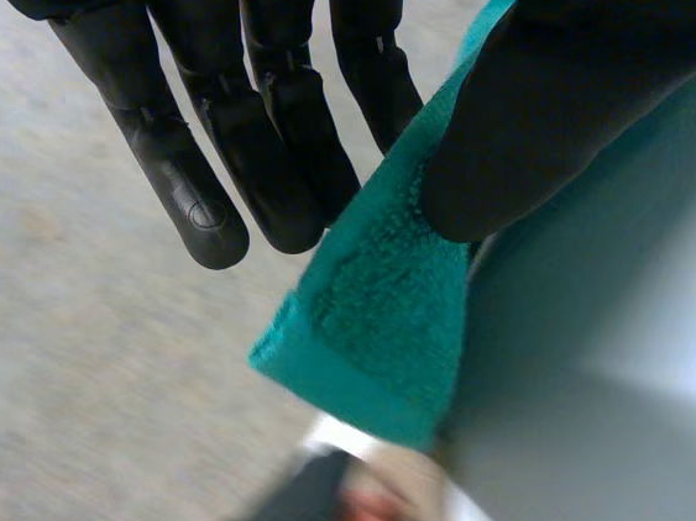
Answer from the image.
the point at [168, 315] depth from viewpoint: 57.4 cm
3D dist the point at [59, 79] to the point at [141, 483]: 48.1 cm
the point at [101, 225] z distance from camera: 56.1 cm
the point at [124, 287] observed depth: 56.4 cm
straight-line distance the point at [101, 225] to the point at [124, 287]: 7.7 cm
the point at [67, 130] z distance from camera: 55.7 cm
sensor-to-point at [84, 233] distance: 55.7 cm
